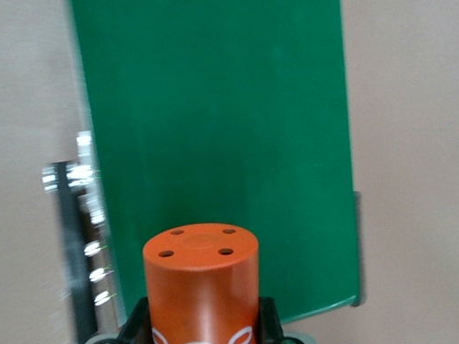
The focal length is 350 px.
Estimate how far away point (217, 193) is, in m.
0.20
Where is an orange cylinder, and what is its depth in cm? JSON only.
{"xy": [201, 266], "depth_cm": 11.8}
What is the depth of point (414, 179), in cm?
31.9
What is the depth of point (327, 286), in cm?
22.3
